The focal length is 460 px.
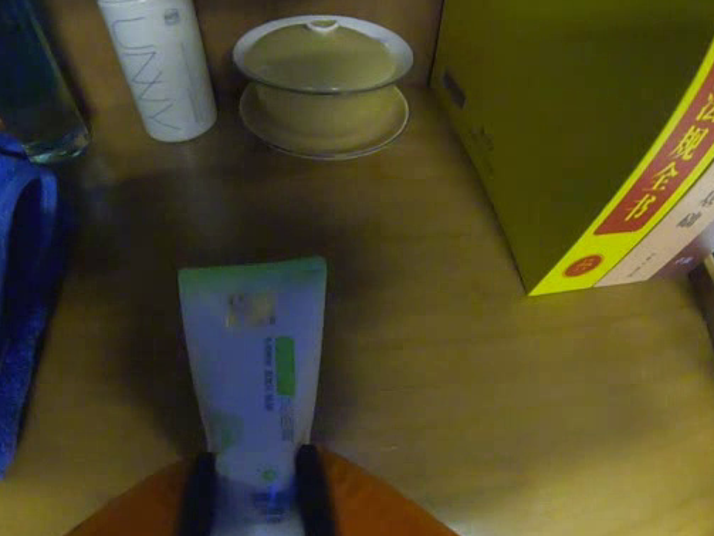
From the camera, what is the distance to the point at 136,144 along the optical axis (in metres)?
0.24

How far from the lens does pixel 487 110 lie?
21.5cm

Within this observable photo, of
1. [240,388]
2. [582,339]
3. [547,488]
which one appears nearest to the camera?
[240,388]

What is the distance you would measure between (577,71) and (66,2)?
0.25 m

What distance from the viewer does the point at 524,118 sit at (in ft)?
0.60

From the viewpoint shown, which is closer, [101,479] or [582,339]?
[101,479]

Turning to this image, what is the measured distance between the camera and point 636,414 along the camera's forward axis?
18.6cm

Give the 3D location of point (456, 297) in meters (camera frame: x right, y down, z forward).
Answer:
(0.046, 0.015, 0.209)

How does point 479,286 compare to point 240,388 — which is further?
point 479,286

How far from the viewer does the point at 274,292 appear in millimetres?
136

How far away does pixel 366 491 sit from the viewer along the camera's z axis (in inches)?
4.39

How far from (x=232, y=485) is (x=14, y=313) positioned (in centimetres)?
11.7

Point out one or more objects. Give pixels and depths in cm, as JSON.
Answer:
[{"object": "wooden countertop", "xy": [471, 386], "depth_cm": 18.8}, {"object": "lidded cup", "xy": [324, 81], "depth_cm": 19.5}, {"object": "tube", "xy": [253, 360], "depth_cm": 12.9}]

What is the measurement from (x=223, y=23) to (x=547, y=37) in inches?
6.82

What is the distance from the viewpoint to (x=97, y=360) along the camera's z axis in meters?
0.17

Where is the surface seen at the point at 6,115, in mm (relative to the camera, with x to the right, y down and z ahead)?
(-192, -103, 195)

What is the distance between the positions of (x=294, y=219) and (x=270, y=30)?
4.75 inches

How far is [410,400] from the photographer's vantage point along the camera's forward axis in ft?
0.60
